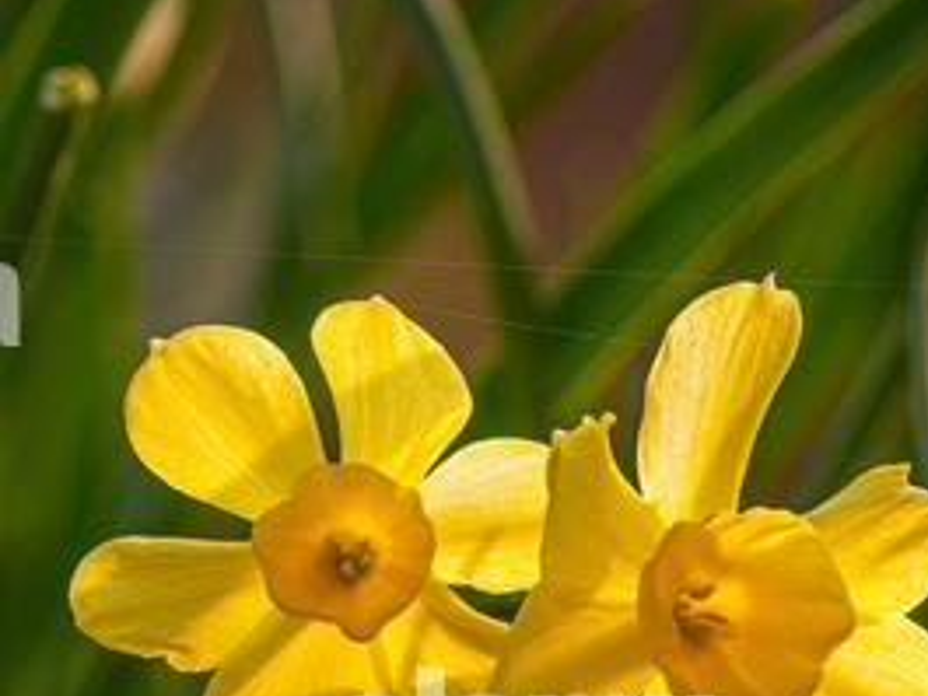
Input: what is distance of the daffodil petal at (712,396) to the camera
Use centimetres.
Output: Around 40.2 centimetres
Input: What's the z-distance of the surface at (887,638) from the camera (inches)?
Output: Around 15.7 inches
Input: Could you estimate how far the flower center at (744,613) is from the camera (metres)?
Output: Around 0.390 metres
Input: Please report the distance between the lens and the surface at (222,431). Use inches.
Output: Around 16.0 inches
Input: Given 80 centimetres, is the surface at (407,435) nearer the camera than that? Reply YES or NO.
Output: YES
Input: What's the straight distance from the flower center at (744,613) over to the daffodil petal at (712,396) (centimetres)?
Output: Around 2.5 centimetres
